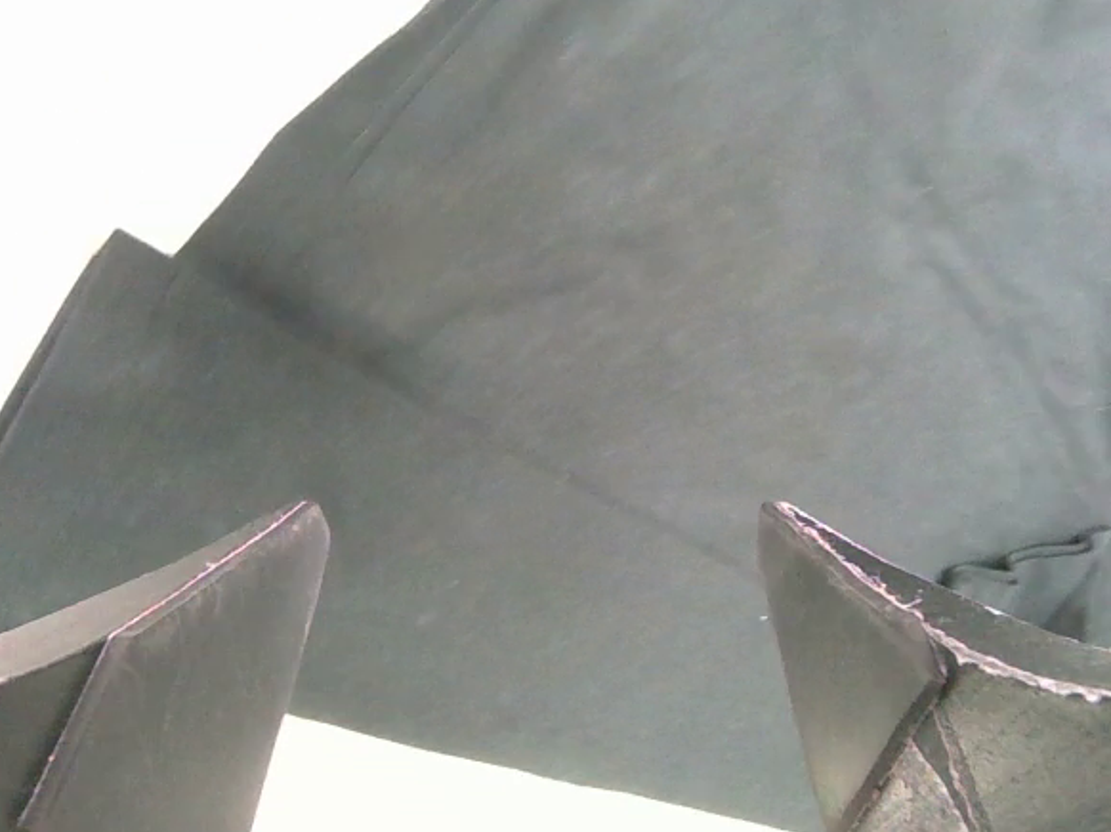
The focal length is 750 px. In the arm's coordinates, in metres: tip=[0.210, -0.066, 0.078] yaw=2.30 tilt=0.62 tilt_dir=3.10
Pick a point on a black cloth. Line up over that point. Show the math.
Black cloth: at (688, 229)
Where the gripper would land: (430, 388)
Error right in the image: about 0.083 m
Error up in the image: about 0.037 m
Image right, in the arm's axes = (cos(yaw), sin(yaw)) = (cos(2.30), sin(2.30)) = (-0.666, 0.746)
Image up, in the arm's axes = (-sin(yaw), cos(yaw)) = (-0.746, -0.666)
Move = error right * image right + error up * image up = 0.083 * (-0.666, 0.746) + 0.037 * (-0.746, -0.666) = (-0.083, 0.037) m
Target = tip + move = (0.210, -0.066) + (-0.083, 0.037) = (0.127, -0.029) m
Length of the move = sqrt((-0.083)^2 + 0.037^2) = 0.091 m
Lined up already (within 0.02 m)? 0.091 >= 0.02, so no
